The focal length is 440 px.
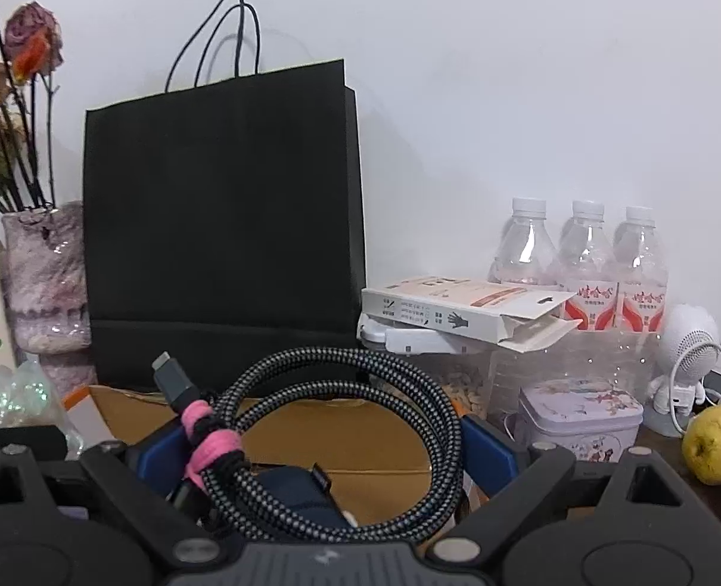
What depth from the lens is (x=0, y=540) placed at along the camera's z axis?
0.133ft

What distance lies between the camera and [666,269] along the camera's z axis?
366 millimetres

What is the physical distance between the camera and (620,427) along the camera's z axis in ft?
1.008

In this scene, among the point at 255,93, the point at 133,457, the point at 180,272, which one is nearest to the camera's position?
the point at 133,457

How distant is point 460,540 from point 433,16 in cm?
44.8

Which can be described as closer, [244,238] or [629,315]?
[244,238]

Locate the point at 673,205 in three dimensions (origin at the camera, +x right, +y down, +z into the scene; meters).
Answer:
(0.341, -0.098, 0.385)

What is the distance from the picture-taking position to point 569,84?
0.374 meters

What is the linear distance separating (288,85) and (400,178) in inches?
6.19

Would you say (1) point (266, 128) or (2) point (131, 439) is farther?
(2) point (131, 439)

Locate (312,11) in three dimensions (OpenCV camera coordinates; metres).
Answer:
(-0.043, -0.288, 0.383)

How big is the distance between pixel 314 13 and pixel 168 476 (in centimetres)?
43.6

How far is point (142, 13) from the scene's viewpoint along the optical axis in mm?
393

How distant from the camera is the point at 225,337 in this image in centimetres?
34.4

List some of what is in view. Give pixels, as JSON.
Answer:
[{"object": "coiled grey braided cable", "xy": [339, 439]}]

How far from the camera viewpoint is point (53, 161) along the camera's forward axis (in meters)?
0.445

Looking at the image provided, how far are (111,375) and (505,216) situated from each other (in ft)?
1.347

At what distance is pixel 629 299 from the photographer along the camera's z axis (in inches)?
14.51
